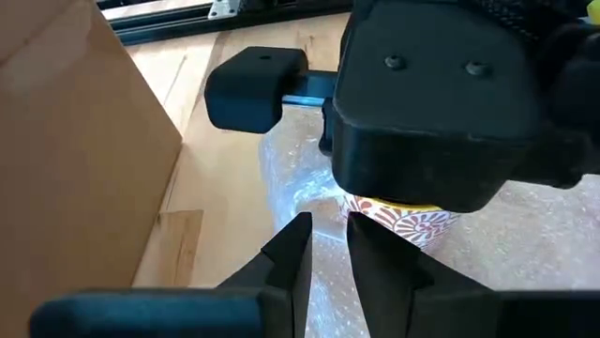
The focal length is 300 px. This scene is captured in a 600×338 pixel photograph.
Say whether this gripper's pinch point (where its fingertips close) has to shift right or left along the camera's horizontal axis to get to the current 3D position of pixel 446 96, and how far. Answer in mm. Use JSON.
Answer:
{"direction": "right", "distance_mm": 31}

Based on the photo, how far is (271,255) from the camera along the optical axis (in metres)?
0.070

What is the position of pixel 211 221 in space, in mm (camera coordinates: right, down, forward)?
(-87, 47, 290)

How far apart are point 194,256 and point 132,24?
19.04 inches

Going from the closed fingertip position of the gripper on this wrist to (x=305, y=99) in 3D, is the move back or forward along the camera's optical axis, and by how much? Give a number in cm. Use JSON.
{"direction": "forward", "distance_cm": 5.3}

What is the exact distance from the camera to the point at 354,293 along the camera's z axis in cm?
23.0

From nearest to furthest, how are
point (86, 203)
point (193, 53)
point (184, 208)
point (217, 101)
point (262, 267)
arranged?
1. point (262, 267)
2. point (217, 101)
3. point (86, 203)
4. point (184, 208)
5. point (193, 53)

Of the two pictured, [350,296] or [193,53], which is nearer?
[350,296]

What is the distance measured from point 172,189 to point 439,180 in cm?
29.0

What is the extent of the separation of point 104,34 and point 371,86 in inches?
9.42

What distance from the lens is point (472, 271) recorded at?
228 millimetres

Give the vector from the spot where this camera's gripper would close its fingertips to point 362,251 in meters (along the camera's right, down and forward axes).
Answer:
(0.007, 0.003, -0.024)

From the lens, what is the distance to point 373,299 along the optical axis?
0.079 metres

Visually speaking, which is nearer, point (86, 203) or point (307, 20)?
point (86, 203)

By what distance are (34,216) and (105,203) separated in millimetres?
56

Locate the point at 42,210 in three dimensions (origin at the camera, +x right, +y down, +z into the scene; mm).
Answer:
(-155, 23, 180)

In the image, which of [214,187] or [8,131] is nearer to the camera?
[8,131]

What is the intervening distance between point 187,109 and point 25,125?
0.800ft

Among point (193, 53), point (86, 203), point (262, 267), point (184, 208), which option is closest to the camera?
point (262, 267)

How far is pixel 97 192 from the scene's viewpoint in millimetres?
223

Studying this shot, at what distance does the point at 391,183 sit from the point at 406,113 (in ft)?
0.078

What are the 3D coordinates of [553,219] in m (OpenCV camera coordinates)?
(0.206, 0.039, 0.246)

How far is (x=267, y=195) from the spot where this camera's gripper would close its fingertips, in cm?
19.6

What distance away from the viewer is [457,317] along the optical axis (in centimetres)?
4.4

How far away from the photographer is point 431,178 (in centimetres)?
9.4

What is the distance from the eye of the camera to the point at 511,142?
3.18 inches

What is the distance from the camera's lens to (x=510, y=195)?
0.866 ft
